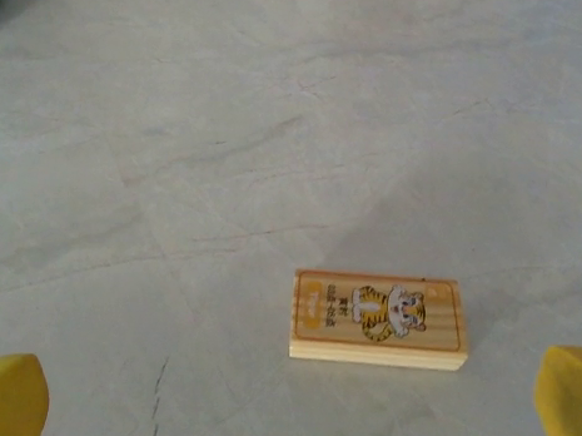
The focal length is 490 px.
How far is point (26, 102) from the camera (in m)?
0.265
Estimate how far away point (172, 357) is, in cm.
17.7
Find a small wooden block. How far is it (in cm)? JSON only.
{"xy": [378, 320], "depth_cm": 17.2}
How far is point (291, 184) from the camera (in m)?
0.229
